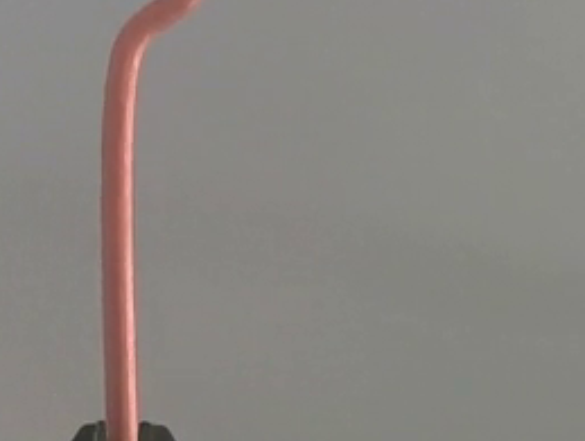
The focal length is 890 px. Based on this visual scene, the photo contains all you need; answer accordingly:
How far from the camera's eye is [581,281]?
68.0 cm

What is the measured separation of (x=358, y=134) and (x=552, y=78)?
13.4 centimetres

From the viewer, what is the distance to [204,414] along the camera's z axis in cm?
71.8

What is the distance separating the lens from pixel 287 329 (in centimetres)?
70.2

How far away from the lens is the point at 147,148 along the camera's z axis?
27.22 inches

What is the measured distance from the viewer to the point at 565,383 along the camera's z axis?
691 mm

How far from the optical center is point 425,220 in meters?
0.68

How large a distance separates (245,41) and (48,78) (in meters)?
0.16

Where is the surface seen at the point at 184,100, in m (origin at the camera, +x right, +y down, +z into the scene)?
(-0.083, -0.090, 0.686)

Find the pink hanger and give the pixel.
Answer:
[118,231]

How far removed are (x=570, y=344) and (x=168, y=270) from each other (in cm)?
30.5

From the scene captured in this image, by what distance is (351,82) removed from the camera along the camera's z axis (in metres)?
0.67

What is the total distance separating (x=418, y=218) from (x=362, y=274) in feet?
0.19

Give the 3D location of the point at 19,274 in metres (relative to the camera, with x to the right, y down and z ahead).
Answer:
(-0.227, 0.044, 0.716)

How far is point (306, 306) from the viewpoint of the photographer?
0.70 m
